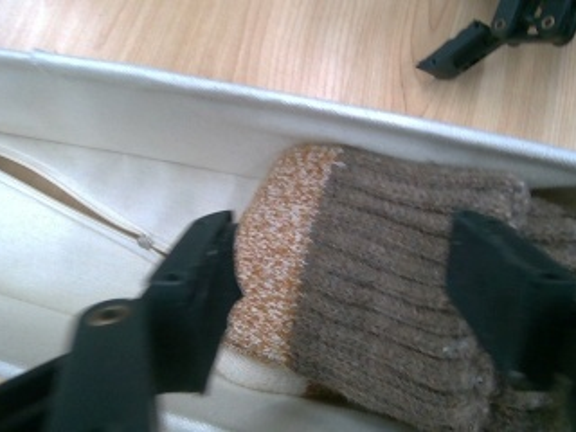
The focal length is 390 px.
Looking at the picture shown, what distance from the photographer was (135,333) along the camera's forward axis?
0.06 metres

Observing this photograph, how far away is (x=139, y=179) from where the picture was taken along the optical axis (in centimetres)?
22.9

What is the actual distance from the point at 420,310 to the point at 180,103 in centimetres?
11.5

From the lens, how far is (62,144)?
9.44 inches

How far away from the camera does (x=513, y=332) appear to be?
2.77 inches

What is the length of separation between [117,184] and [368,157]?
154 mm

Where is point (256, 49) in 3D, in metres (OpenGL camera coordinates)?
(-0.020, 0.108, -0.255)

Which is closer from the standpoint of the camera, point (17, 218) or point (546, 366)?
point (546, 366)

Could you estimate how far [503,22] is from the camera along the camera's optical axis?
183 mm

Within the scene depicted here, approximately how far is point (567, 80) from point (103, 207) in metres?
0.28

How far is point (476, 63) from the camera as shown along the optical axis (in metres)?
0.21

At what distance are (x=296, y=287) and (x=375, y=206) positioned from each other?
4.2 centimetres

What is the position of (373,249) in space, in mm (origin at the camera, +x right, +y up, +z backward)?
(31, -12, -139)

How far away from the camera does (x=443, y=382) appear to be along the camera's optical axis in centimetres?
12.0

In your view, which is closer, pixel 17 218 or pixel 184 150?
pixel 184 150

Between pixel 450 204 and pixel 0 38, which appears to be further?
pixel 0 38

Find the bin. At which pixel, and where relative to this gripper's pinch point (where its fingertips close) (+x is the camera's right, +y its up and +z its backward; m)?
(191,116), offset (-0.052, 0.048, -0.045)

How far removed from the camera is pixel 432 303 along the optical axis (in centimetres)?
12.3
